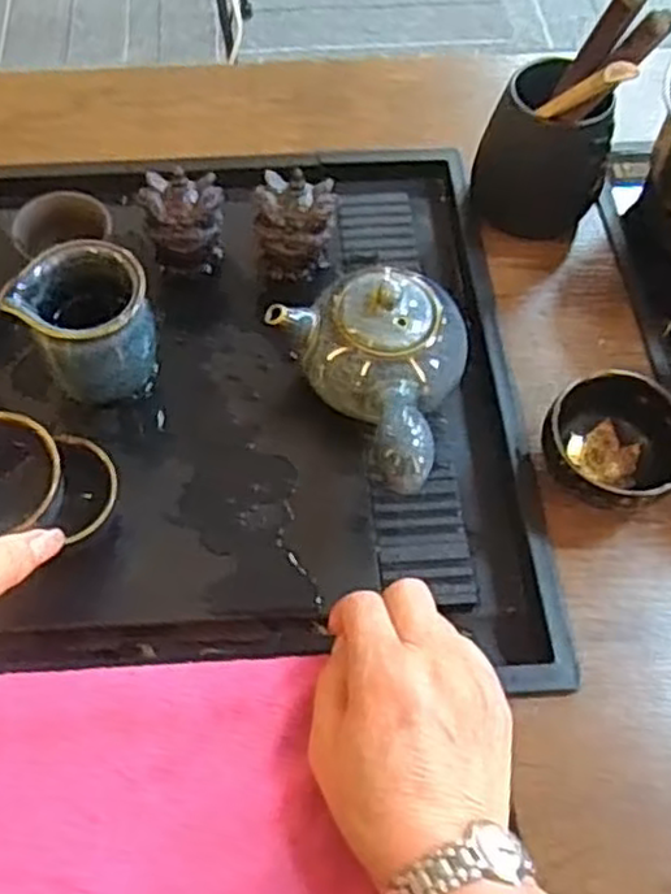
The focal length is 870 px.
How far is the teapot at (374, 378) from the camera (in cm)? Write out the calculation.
Edge pixels: (279, 303), (415, 492)
Real size ≈ 12.9 cm
Size in pixels = √((415 - 279)² + (492 - 303)²) = 233 px
Depth = focal length × real size / size in pixels = 870 × 12.9 / 233 = 48.2 cm
